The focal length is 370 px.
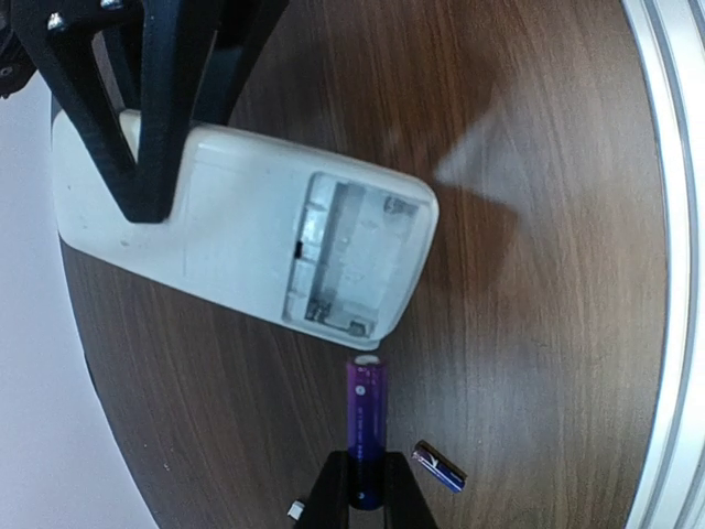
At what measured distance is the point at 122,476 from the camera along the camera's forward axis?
0.530 metres

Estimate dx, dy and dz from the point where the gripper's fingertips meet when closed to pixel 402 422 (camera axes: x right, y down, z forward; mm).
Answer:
(26, 46, 144)

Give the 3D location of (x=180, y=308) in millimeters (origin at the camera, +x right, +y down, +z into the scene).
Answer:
(-170, 30, 318)

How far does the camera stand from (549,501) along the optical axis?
20.1 cm

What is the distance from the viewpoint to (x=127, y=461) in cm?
51.0

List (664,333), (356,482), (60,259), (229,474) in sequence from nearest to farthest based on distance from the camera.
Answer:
(356,482) → (664,333) → (229,474) → (60,259)

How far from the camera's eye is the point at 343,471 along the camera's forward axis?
80 millimetres

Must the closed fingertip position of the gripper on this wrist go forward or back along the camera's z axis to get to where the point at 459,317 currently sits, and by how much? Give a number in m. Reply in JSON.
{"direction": "forward", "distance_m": 0.113}

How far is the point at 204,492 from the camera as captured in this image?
1.282 feet

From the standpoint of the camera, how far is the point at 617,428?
0.174 m

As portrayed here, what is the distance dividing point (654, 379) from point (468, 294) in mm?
124

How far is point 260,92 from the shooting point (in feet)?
0.768

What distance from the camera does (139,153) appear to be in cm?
8.1

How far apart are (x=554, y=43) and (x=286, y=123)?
17.2 centimetres

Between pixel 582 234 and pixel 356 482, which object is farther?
pixel 582 234

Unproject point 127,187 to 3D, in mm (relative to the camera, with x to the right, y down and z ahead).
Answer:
(-65, -24, 87)

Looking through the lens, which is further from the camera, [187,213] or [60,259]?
[60,259]

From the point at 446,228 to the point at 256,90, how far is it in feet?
0.543

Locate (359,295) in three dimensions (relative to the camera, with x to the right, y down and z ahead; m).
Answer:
(-0.001, 0.006, 0.108)

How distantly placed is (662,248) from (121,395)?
0.608m

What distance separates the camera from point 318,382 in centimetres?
26.1

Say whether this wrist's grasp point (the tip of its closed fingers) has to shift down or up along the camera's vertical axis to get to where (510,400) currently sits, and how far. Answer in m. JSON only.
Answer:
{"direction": "down", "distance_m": 0.022}

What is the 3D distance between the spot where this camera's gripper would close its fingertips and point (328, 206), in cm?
7.1

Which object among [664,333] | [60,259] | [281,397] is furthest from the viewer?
[60,259]

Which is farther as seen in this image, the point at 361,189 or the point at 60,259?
the point at 60,259

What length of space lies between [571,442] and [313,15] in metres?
0.320

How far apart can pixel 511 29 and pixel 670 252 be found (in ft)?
0.477
